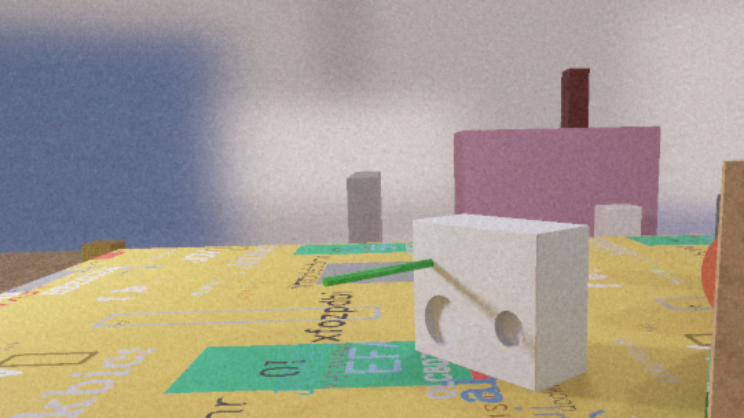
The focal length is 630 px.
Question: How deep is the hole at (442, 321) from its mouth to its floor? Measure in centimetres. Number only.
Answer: 0.4

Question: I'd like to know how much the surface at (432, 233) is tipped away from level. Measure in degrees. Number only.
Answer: 90

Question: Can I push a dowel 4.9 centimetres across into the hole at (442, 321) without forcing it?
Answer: no

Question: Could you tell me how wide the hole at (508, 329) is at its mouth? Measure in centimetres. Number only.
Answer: 1.6

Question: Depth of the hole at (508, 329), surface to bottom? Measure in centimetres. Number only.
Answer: 0.5

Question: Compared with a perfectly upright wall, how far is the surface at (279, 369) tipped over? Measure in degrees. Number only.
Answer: 90

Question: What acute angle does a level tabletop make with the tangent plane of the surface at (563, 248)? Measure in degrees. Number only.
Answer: 90

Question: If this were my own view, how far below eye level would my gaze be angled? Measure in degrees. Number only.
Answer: 5

